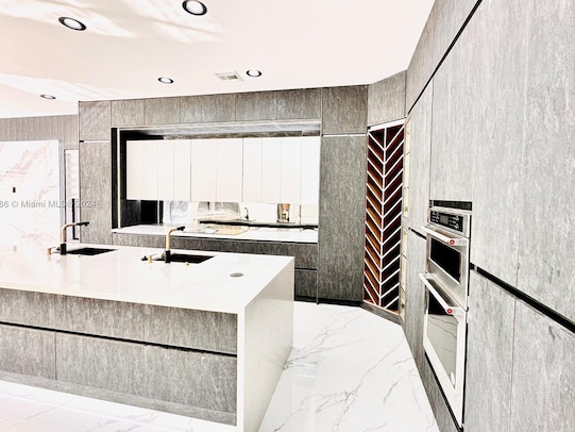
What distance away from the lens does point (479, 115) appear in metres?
1.16

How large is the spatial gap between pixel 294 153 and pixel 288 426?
287 centimetres

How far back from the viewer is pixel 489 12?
106cm

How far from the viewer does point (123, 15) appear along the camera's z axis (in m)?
2.13

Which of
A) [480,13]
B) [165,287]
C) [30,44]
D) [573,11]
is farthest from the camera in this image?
[30,44]

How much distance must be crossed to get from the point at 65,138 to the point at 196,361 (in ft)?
17.7

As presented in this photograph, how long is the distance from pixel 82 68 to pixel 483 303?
4.00 metres

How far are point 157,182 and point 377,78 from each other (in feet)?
11.0

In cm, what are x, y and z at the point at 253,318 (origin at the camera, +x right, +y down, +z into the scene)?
(-18, 54, 161)

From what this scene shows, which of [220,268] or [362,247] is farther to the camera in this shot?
[362,247]

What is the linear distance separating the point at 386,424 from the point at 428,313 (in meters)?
0.72

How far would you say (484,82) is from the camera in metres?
1.12

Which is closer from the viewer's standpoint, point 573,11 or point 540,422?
point 573,11

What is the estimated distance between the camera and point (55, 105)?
4.70m

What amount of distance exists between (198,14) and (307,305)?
3094mm

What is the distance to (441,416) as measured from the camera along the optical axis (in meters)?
1.68

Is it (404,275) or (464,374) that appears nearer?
(464,374)

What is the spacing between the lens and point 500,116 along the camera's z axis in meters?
1.00

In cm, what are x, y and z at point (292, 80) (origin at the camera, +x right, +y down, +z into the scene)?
(7, -154, 329)

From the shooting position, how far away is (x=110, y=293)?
1648mm

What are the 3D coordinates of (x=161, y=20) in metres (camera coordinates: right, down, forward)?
(-0.93, -1.45, 2.19)

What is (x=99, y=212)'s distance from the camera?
4545 mm

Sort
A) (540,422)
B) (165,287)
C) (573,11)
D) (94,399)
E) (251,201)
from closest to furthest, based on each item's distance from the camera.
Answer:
(573,11), (540,422), (165,287), (94,399), (251,201)
